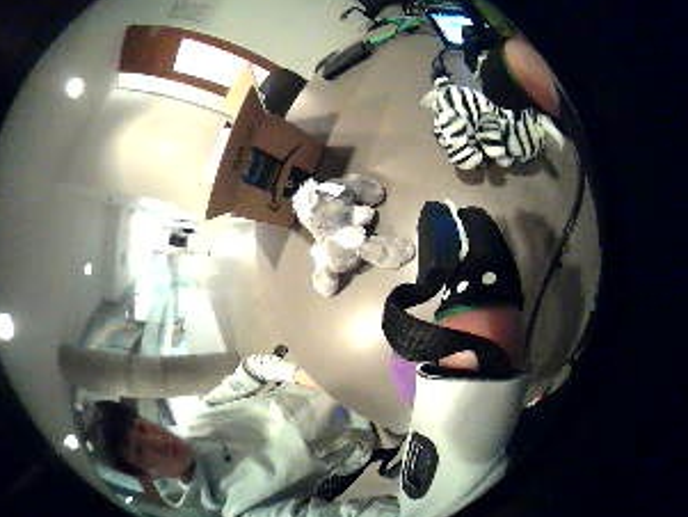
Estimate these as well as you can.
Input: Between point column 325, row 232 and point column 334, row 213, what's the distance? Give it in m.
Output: ~0.029 m
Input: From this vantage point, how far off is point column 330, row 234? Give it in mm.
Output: Approximately 245 mm.
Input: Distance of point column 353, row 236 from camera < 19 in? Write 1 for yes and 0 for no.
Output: 1
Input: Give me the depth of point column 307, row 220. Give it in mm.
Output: That's 247 mm.
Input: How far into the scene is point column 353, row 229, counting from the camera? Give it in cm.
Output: About 23.6 cm from the camera.
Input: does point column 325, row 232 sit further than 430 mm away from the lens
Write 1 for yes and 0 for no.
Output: 0
